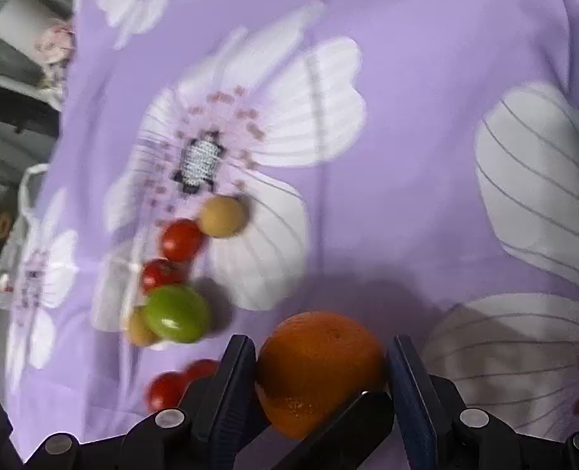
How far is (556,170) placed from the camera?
4.38 inches

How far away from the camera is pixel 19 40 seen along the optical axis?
0.850 meters

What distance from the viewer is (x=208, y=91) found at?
266 mm

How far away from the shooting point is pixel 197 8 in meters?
0.398

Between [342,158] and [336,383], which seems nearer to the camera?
[336,383]

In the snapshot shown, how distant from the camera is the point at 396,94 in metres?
0.186

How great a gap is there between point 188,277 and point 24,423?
29.8 cm

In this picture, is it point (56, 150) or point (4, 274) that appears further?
point (4, 274)

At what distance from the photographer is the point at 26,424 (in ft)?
1.031

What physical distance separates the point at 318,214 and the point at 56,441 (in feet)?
0.531

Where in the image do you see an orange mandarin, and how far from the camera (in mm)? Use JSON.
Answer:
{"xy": [321, 368], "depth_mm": 109}

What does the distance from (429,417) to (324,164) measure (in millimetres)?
155

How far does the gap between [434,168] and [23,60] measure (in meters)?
1.614

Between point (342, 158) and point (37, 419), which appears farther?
point (37, 419)

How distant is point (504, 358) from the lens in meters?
0.118

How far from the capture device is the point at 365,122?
0.198 m

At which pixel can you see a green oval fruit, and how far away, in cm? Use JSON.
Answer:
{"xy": [176, 315], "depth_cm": 20.1}

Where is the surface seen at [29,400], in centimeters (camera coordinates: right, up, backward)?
(-28.2, -17.1, -32.1)

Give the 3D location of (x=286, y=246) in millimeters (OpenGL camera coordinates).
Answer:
(-1, -6, -207)
